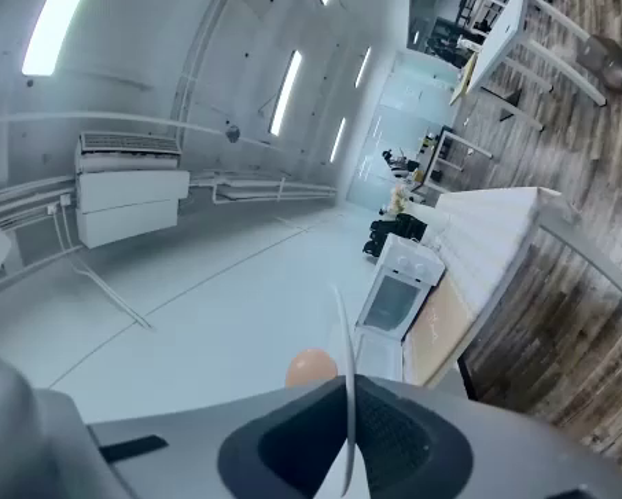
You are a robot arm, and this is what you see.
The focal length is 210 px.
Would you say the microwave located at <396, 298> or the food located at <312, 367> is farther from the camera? The microwave sits farther back.
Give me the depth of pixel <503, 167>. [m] 1.648 m from the camera.
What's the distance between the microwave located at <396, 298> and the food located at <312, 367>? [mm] They're about 832 mm apart.
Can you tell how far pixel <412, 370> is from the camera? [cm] 62.5 cm or so.
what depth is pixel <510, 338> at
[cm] Close to 85.7 cm.
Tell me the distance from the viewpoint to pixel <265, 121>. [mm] The depth is 3588 mm.
